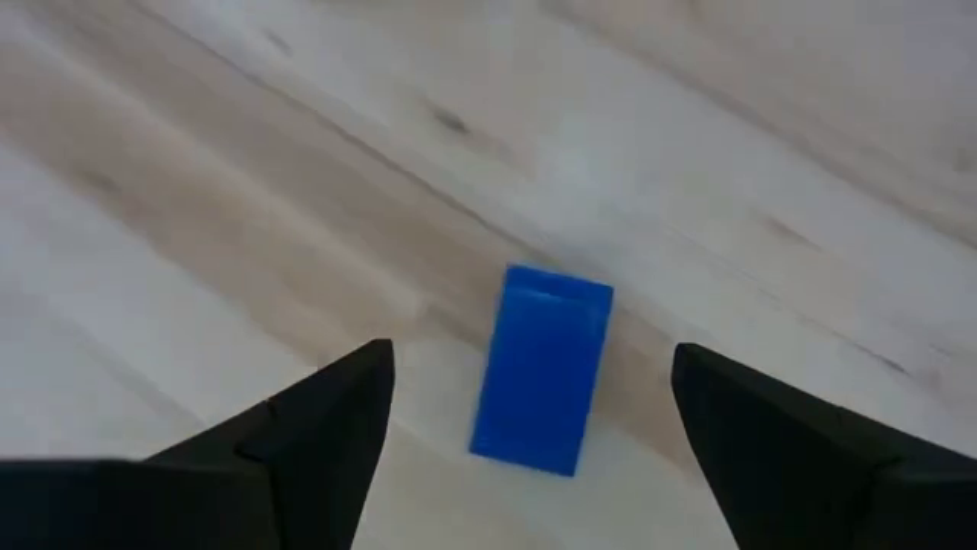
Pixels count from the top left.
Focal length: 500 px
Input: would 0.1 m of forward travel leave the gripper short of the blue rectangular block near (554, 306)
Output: no
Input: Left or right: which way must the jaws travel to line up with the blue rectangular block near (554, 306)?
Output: right
